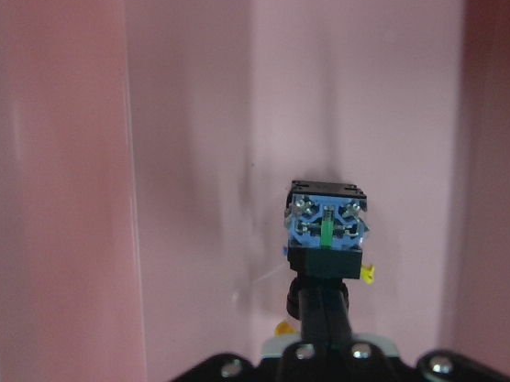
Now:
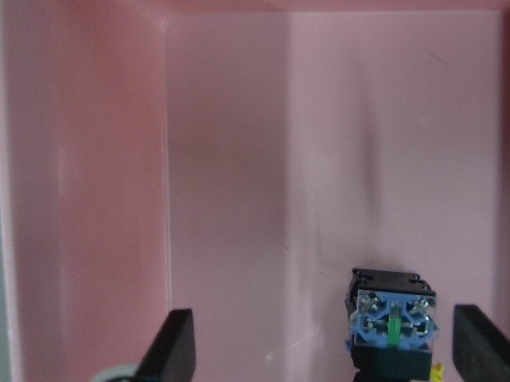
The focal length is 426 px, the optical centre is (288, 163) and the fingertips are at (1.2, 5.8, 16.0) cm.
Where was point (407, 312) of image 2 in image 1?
[340, 215]
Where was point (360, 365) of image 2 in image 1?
[295, 267]
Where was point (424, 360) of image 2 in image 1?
[355, 259]
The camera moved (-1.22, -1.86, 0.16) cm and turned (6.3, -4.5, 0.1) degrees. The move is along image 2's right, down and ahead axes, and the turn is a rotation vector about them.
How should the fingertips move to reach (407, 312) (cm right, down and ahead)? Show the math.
In image 1: (340, 215)
Lens distortion: small
Without the rotation = (340, 215) rotated by (-6.3, 4.5, -0.1) degrees = (376, 264)
Parallax in y = 264 − 312 = -48 px
Pixels from centre = 264 − 163 = 101 px
Depth = (focal length × move down − pixels from centre × move ahead) ÷ parallax = (426 × (-1.86) − 101 × 0.16) ÷ (-48) = (-792.36 − 16.16) ÷ (-48) = -808.52 ÷ (-48) = 16.8 cm
Right of the camera = (x − centre x) × depth ÷ focal length = (407 − 288) × 16.8 ÷ 426 = 4.7 cm
Down from the camera = (y − centre y) × depth ÷ focal length = (312 − 163) × 16.8 ÷ 426 = 5.9 cm
From the fingertips = (right, down, depth) − fingertips = (4.7, 5.9, 16.8) − (1.2, 5.8, 16.0) = (3.5, 0.1, 0.8) cm
Between the fingers? maybe
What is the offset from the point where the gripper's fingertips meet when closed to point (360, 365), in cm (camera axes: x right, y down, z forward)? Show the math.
In image 1: (295, 267)
Lens distortion: small
Without the rotation = (295, 267) rotated by (-6.3, 4.5, -0.1) degrees = (330, 319)
Parallax in y = 319 − 365 = -46 px
Pixels from centre = 319 − 163 = 156 px
Depth = (focal length × move down − pixels from centre × move ahead) ÷ parallax = (426 × (-1.86) − 156 × 0.16) ÷ (-46) = (-792.36 − 24.96) ÷ (-46) = -817.32 ÷ (-46) = 17.8 cm
Right of the camera = (x − centre x) × depth ÷ focal length = (360 − 288) × 17.8 ÷ 426 = 3.0 cm
Down from the camera = (y − centre y) × depth ÷ focal length = (365 − 163) × 17.8 ÷ 426 = 8.4 cm
From the fingertips = (right, down, depth) − fingertips = (3.0, 8.4, 17.8) − (1.2, 5.8, 16.0) = (1.8, 2.6, 1.8) cm
Between the fingers? no
